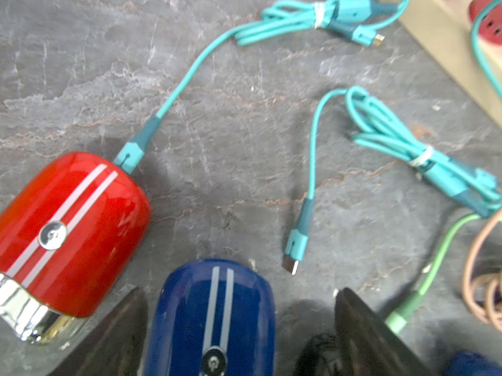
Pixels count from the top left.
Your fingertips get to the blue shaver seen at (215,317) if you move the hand 11mm left, 19mm down and 5mm forward.
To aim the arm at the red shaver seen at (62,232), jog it 74mm left and 11mm up.
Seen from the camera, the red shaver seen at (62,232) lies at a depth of 108mm.
